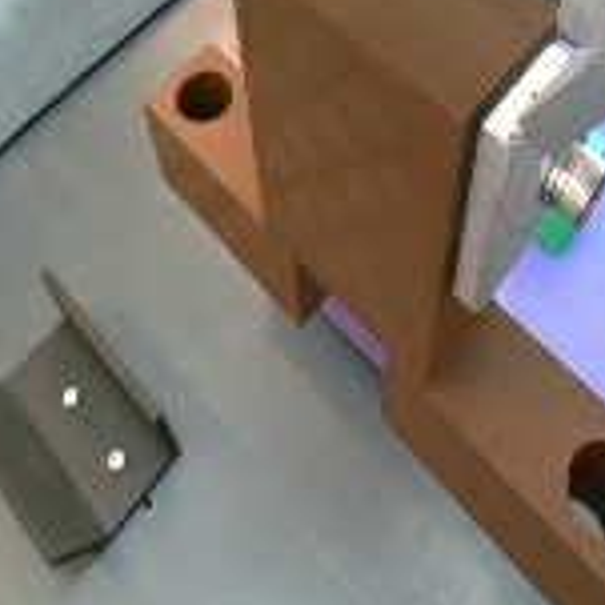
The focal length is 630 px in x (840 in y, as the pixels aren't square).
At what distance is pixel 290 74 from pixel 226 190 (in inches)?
2.52

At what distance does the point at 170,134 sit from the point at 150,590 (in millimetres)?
250

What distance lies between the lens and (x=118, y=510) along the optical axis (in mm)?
392

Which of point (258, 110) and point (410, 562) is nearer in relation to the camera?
point (258, 110)

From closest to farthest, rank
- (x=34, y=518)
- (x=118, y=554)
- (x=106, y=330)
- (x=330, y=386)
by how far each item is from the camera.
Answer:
(x=34, y=518) → (x=118, y=554) → (x=330, y=386) → (x=106, y=330)

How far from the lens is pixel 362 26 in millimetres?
109

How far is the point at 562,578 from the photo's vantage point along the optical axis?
14.6cm

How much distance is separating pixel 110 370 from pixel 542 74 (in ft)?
1.095

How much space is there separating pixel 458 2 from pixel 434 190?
0.085 ft

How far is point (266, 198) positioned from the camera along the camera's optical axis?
16.8cm

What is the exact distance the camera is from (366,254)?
0.463 feet

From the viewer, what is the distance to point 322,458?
15.79 inches

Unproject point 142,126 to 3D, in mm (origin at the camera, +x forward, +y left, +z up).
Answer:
(529, 133, 111)

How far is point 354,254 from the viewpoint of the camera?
0.145 meters

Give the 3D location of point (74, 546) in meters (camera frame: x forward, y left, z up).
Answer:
(0.366, 0.130, -0.105)

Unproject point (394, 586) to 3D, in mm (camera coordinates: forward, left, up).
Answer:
(366, -55, -126)

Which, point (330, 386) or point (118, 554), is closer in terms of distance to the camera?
point (118, 554)

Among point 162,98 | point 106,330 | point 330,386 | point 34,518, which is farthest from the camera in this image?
point 106,330

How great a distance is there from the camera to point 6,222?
500 mm

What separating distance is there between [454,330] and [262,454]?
270mm

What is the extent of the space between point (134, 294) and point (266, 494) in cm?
15.4

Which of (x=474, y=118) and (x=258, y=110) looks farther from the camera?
(x=258, y=110)

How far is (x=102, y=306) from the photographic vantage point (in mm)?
461
